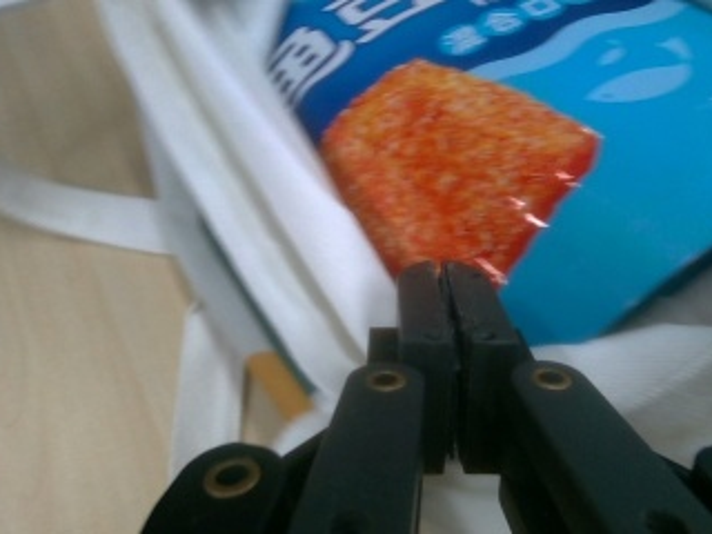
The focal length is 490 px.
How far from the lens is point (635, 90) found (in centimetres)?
12.7

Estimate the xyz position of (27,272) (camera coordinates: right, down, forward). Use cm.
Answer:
(-14.6, 0.2, 22.6)

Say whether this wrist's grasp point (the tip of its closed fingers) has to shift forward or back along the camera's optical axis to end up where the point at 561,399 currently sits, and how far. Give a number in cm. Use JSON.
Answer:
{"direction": "back", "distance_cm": 4.9}

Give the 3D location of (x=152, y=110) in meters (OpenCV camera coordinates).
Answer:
(-0.048, -0.037, 0.119)

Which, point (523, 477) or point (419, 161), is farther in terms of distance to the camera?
point (419, 161)

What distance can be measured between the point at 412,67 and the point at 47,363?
0.184m

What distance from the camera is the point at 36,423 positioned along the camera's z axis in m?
0.195

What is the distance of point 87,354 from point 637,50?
22.9cm

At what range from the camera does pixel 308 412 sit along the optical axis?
130 mm

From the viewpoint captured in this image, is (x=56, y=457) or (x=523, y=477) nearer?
(x=523, y=477)

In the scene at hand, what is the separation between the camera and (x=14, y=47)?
29.5 cm

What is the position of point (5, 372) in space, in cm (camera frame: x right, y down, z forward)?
(-14.1, 4.3, 20.6)

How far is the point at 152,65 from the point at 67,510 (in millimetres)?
157

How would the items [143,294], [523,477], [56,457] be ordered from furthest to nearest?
[143,294], [56,457], [523,477]

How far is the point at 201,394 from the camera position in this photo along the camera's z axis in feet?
0.620

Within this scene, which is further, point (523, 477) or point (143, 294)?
point (143, 294)

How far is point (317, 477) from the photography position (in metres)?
0.053

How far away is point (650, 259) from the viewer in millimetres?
98

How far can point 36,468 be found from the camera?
188 millimetres

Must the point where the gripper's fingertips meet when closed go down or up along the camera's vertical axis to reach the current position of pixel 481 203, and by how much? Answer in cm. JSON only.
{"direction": "up", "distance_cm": 2.3}

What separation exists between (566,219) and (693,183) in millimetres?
30

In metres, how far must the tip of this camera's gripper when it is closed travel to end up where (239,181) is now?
0.052

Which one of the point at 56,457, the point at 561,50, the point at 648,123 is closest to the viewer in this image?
the point at 648,123

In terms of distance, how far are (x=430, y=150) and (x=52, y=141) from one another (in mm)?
218

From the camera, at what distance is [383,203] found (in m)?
0.142

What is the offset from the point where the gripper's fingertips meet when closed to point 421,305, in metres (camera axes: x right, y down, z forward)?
(-0.006, 0.000, -0.027)

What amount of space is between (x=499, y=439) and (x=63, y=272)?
21.6 cm
